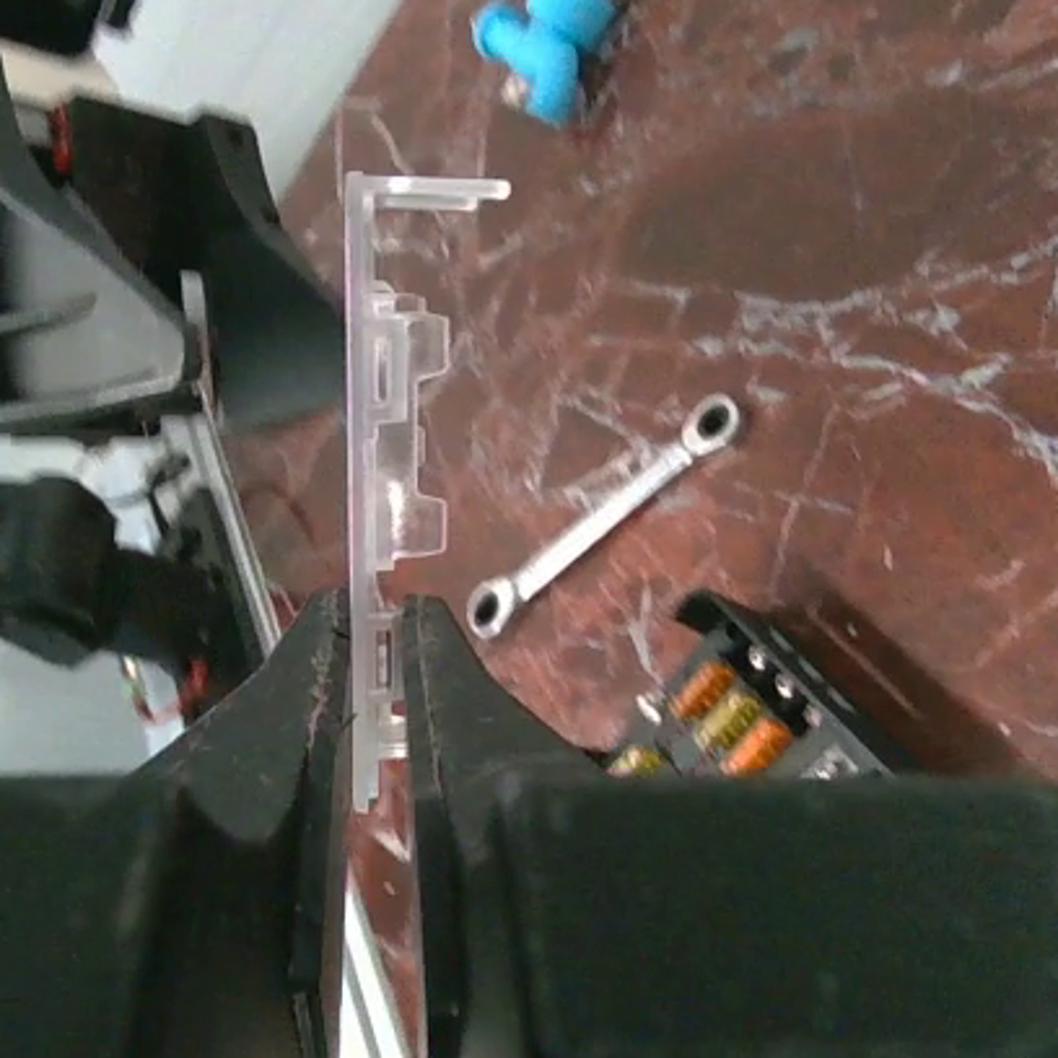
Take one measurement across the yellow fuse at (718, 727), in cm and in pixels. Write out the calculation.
Physical span ≈ 2.0 cm
Endpoints: (698, 745), (754, 699)
Apparent span = √((754 − 698)² + (745 − 699)²) = 72 px
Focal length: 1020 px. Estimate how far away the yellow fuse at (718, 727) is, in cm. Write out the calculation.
Depth = focal length × physical span / apparent span = 1020 × 2.0 / 72 = 28.3 cm
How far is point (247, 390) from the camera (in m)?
0.29
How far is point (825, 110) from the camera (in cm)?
35.6
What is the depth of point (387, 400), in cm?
14.2
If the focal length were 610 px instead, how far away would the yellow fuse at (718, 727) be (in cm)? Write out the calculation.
Depth = focal length × physical span / apparent span = 610 × 2.0 / 72 = 16.9 cm
